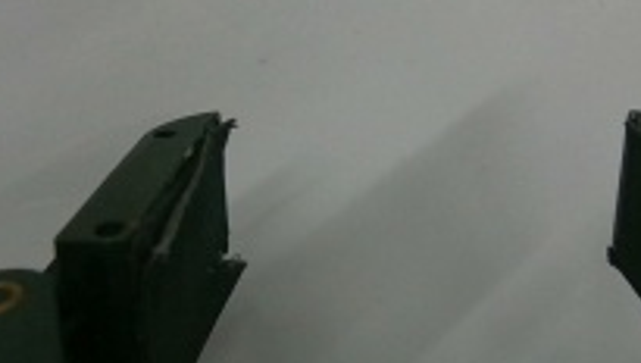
The distance from the camera to the surface at (467, 29) comes out to 140 mm.
The distance between the lens and the surface at (373, 208) is 127 mm.
The image puts the surface at (292, 142) at a depth of 129 mm.
